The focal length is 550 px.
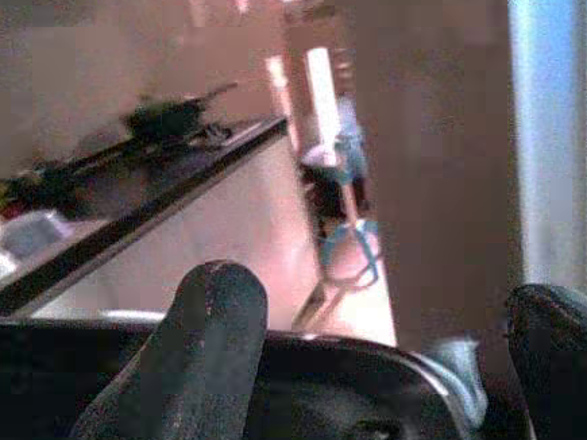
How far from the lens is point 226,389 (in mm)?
76

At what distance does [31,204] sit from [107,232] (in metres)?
0.25

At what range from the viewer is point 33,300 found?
867mm

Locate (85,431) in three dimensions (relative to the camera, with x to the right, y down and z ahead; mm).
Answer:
(-24, 24, 64)

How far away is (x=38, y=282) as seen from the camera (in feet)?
2.87

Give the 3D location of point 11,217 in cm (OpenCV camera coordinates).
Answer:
(-51.8, -0.2, 105.3)

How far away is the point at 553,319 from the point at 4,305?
89.1 centimetres

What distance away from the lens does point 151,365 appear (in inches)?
2.84

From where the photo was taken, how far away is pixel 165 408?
2.52 inches

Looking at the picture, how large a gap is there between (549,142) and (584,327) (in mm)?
299

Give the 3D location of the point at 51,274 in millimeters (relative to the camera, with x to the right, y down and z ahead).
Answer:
(-380, 87, 893)

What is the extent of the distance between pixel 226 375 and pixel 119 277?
0.99m

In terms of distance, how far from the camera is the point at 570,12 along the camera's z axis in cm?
30.7

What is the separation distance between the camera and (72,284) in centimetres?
92.4

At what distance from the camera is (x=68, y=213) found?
3.541ft

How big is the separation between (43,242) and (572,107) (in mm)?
850

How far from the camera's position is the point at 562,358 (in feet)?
0.26
